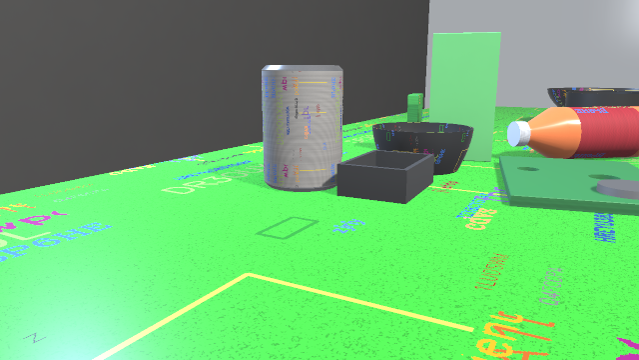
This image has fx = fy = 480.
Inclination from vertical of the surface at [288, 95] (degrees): 0
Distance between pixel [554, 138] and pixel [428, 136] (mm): 190
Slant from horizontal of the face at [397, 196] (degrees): 90
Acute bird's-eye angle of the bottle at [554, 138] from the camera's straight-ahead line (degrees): 82
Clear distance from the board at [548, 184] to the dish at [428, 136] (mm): 38
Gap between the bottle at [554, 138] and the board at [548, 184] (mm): 24
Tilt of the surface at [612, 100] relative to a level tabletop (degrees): 90
